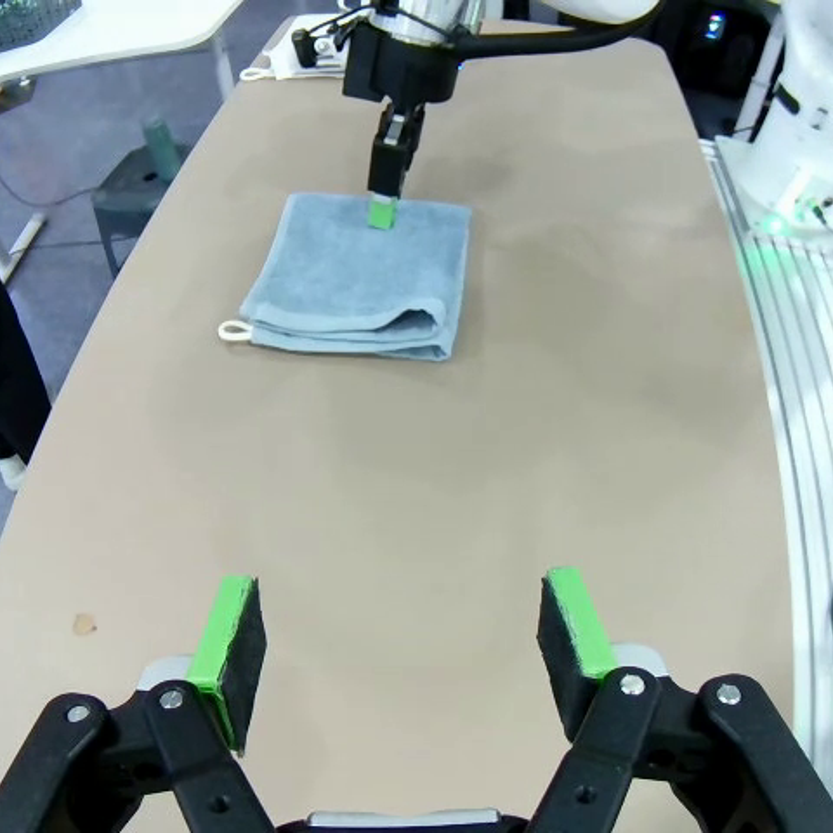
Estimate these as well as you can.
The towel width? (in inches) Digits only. 7.1
